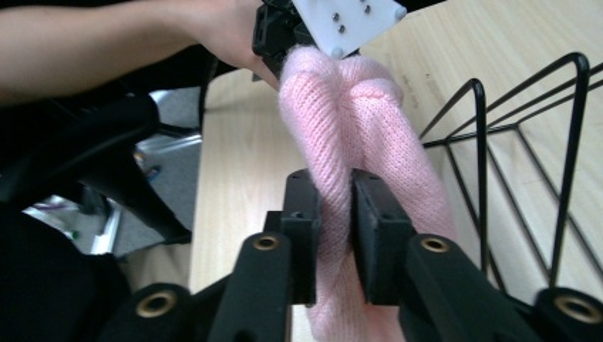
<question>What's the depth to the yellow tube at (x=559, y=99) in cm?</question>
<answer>not in frame</answer>
